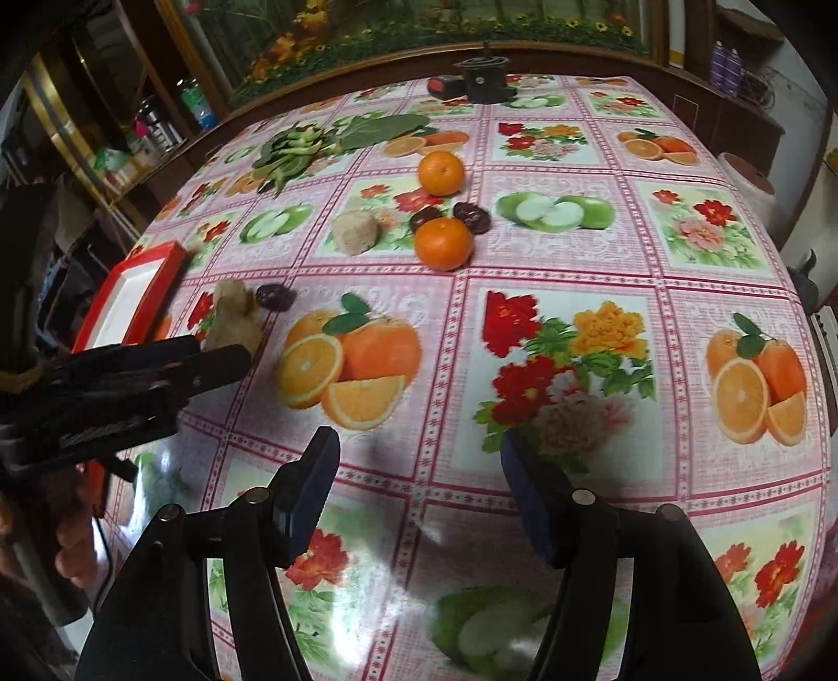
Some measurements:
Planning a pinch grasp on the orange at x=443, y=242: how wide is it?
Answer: About 3.3 cm.
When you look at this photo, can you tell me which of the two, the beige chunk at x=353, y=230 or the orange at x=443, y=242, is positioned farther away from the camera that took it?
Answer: The beige chunk.
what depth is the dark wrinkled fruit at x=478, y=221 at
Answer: About 18.7 cm.
